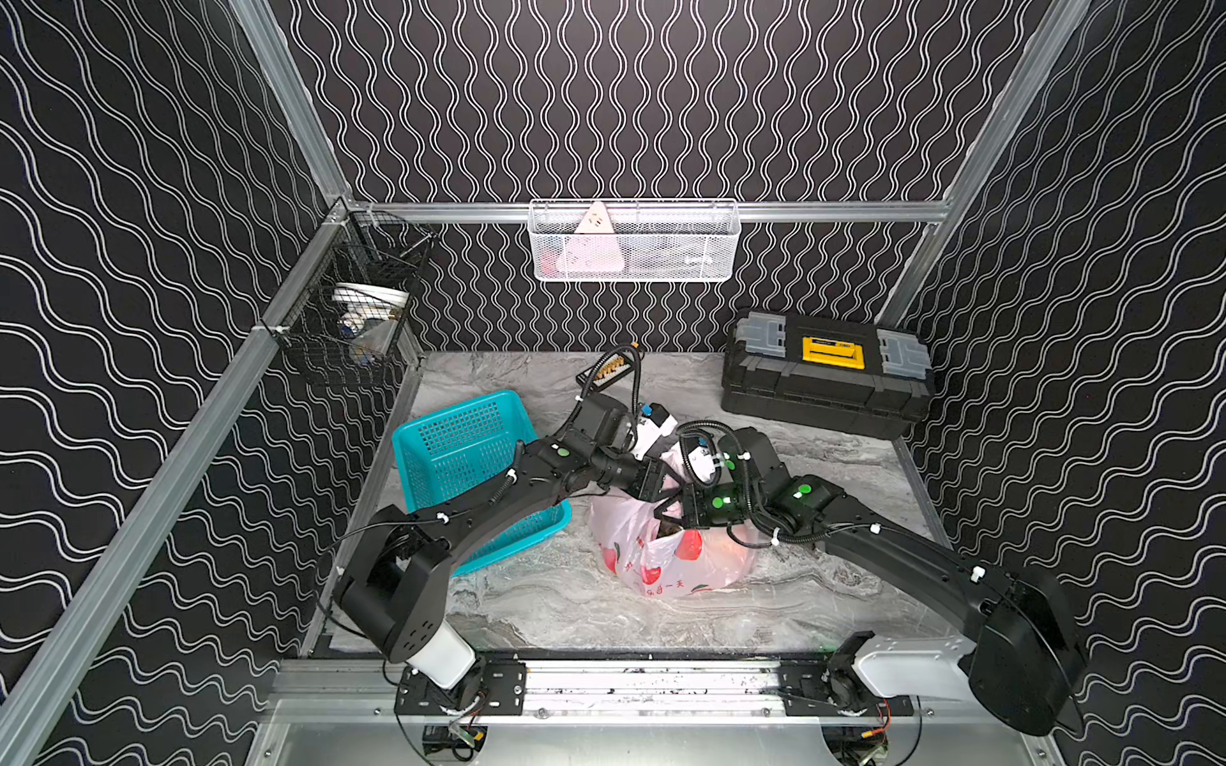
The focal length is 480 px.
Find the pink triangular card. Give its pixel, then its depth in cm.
(579, 253), 88.9 cm
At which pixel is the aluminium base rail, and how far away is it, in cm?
(593, 690), 76.9 cm
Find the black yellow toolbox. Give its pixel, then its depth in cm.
(886, 372), 95.5 cm
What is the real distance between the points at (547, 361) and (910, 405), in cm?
81.5
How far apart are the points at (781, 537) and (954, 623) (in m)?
0.187
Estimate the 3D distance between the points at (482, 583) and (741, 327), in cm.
73.9
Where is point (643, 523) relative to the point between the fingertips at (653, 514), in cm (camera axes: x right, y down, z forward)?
-1.5, 2.0, 2.2
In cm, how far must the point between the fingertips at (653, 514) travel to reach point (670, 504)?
3.9
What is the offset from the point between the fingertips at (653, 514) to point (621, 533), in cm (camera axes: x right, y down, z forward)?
-5.2, 4.0, 3.2
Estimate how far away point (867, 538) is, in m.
0.523
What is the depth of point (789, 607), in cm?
84.4
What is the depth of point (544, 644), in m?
0.805
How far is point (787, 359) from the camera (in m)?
0.978
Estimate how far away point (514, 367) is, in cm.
120.4
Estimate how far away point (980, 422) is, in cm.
86.6
